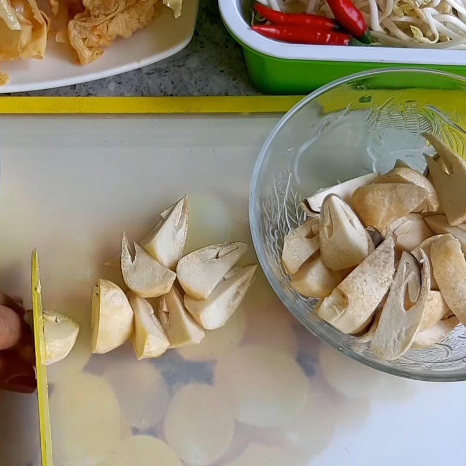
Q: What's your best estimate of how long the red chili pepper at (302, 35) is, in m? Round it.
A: 0.05 meters.
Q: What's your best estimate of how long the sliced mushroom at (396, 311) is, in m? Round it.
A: 0.05 meters.
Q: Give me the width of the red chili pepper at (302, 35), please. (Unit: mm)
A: Close to 9 millimeters.
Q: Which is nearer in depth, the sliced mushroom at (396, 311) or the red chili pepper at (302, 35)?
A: The sliced mushroom, it seems.
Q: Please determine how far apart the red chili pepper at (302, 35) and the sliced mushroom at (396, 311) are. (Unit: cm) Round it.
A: Estimated: 15 centimeters.
